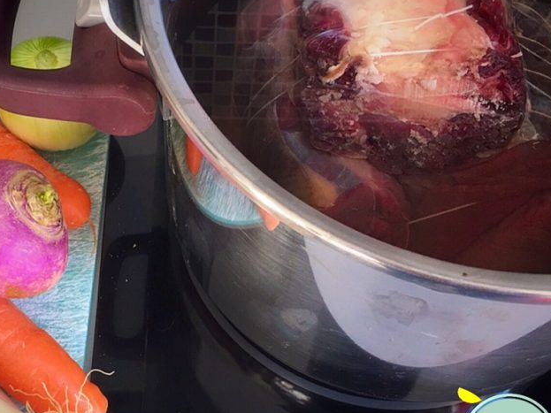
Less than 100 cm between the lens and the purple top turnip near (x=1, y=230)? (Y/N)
Y
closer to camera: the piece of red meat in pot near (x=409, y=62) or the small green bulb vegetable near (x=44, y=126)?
the piece of red meat in pot
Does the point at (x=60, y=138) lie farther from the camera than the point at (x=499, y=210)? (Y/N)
Y
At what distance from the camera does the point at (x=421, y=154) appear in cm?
43.7 cm
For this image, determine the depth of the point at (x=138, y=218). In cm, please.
51.1 cm
